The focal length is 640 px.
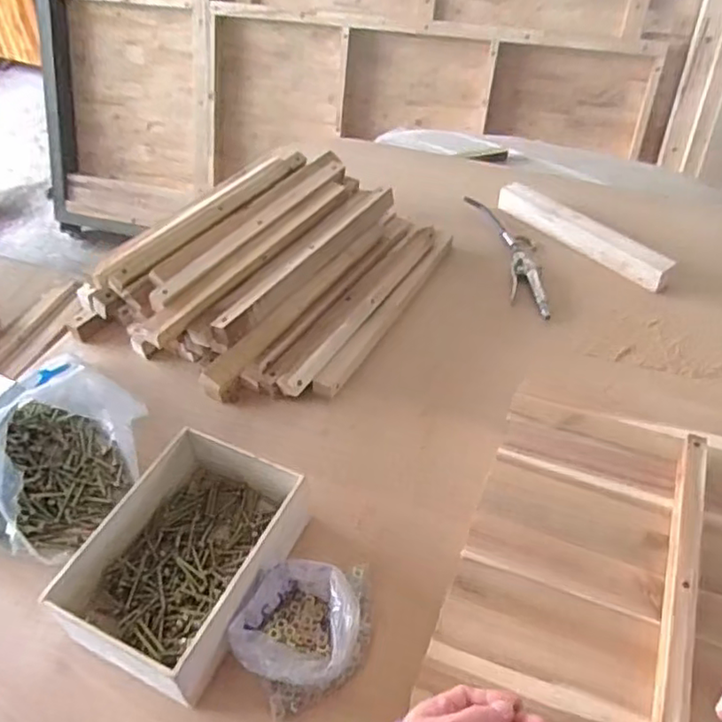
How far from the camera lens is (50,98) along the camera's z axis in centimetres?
224.0

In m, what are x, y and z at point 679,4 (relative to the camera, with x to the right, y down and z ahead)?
(0.786, -0.876, 1.592)

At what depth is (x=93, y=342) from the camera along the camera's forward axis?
0.802m

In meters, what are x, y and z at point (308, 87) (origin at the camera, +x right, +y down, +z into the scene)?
(-0.160, -0.836, 1.974)

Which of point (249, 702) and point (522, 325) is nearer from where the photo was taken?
point (249, 702)

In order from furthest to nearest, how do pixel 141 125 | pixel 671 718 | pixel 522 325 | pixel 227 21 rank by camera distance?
1. pixel 141 125
2. pixel 227 21
3. pixel 522 325
4. pixel 671 718

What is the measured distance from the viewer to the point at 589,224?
906 mm

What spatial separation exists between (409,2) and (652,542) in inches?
65.57

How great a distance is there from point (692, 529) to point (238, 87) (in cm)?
191.7

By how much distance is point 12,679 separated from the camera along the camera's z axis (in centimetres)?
51.4

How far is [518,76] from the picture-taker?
181.4 cm

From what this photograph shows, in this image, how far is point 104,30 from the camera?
209.8 cm

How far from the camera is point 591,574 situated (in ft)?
1.782

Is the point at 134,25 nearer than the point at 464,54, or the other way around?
the point at 464,54

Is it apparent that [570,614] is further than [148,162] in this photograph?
No

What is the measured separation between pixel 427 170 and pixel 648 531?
706mm

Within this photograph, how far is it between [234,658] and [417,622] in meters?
0.152

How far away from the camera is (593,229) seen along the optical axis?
0.900 m

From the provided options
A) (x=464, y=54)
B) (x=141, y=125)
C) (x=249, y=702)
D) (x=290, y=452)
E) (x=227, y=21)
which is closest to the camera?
(x=249, y=702)

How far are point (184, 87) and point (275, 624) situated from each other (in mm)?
1963

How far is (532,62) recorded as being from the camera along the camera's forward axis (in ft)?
5.829

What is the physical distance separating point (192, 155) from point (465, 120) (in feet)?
2.988

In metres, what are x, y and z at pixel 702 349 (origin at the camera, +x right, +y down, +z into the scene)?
(0.413, -0.014, 0.771)
